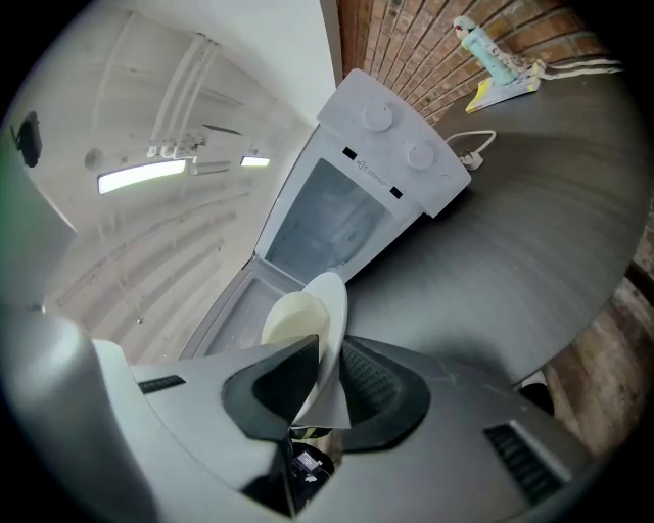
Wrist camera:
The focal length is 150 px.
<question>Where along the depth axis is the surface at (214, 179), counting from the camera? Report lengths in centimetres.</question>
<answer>284.9 cm.</answer>
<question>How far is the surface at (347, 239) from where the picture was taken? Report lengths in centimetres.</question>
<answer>33.4 cm.</answer>
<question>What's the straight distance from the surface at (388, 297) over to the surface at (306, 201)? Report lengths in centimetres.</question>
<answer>23.9 cm.</answer>
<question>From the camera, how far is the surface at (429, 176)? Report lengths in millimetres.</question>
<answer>194 mm.</answer>
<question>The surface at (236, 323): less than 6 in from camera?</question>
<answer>No.</answer>
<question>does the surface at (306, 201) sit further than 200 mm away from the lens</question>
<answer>Yes.</answer>
